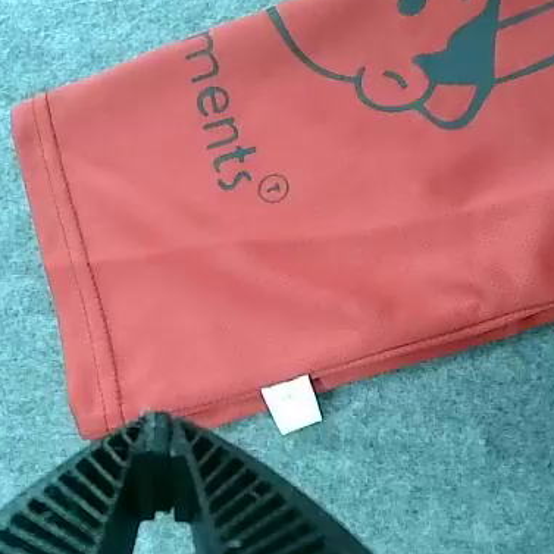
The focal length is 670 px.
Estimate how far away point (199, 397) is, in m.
0.244
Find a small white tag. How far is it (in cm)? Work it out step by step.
Position in the image: (291, 403)
Endpoints: (285, 383), (299, 428)
Apparent size = sqrt((299 - 285)**2 + (428 - 383)**2) = 47 px
True size ~ 1.6 cm
Distance = focal length * true size / apparent size = 670 * 1.6 / 47 = 22.8 cm
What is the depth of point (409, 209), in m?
0.237
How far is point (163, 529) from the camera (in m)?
0.238
